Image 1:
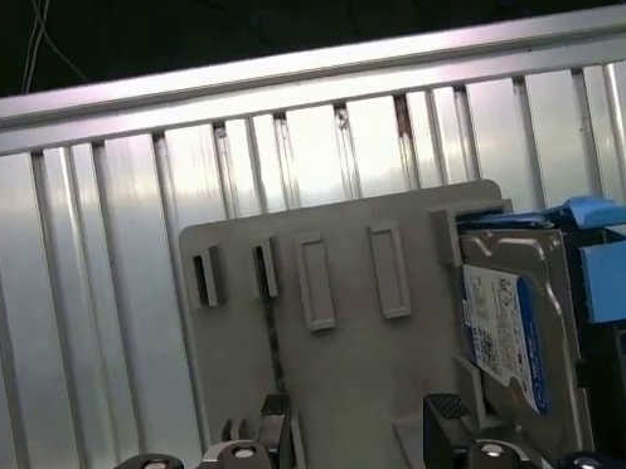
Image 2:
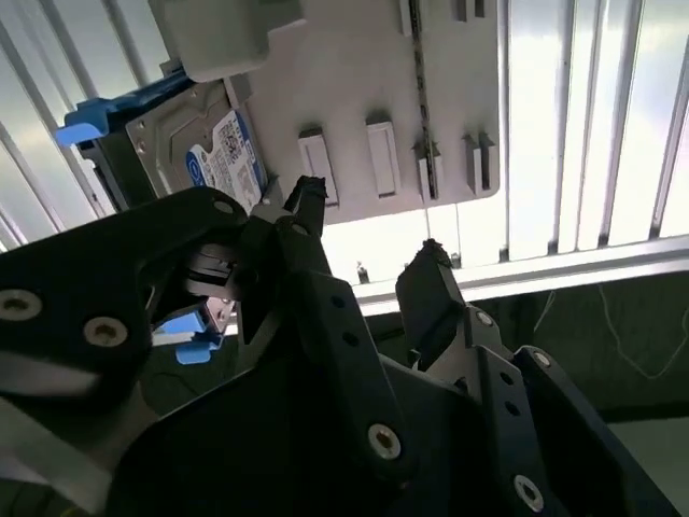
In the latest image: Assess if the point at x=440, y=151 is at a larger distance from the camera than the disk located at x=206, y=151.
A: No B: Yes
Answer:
B
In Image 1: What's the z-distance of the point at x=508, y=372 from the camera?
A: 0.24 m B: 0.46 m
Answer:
A
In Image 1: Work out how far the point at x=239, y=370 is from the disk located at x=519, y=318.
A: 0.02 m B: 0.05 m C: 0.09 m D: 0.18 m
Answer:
D
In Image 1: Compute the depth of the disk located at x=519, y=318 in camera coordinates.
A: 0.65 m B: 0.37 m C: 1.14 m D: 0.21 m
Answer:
D
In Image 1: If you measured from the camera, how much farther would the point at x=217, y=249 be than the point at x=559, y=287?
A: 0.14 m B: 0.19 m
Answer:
A
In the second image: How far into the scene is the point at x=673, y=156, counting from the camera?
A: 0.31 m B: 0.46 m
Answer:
A
